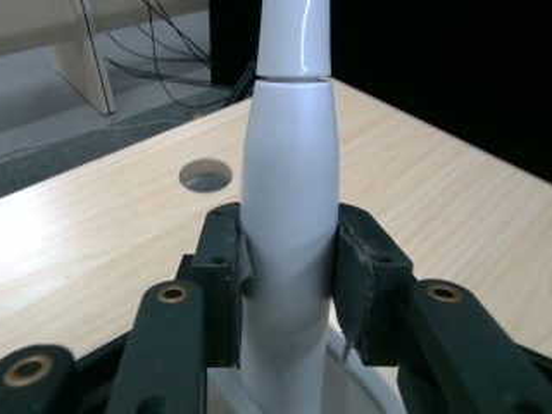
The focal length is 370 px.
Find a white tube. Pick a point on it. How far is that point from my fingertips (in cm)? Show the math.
Where the fingertips would meet: at (289, 228), depth ≈ 11.2 cm
White tube: at (288, 204), depth ≈ 8.7 cm
Ahead = object depth - fingertip depth = 8.7 - 11.2 = -2.5 cm
Right of the fingertips ≈ -0.3 cm
Down from the fingertips ≈ -0.7 cm
Total distance = √(ahead² + right² + down²) = √((-2.5)² + (-0.3)² + (-0.7)²) = 2.6 cm
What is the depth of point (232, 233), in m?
0.09
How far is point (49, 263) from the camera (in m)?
0.27
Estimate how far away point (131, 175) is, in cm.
34.5
